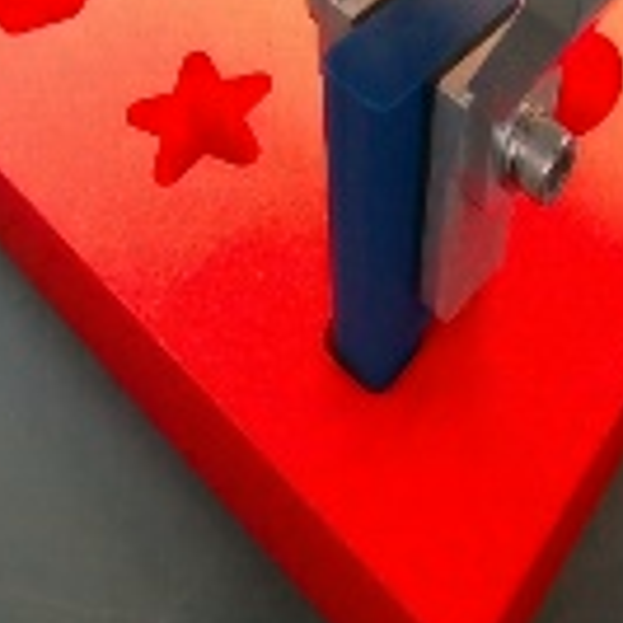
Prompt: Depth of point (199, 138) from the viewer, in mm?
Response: 192

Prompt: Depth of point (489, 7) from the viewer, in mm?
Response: 129

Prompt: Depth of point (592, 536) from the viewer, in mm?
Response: 182

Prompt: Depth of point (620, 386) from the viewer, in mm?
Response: 146

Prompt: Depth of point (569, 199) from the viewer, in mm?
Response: 171

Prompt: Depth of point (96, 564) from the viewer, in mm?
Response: 193

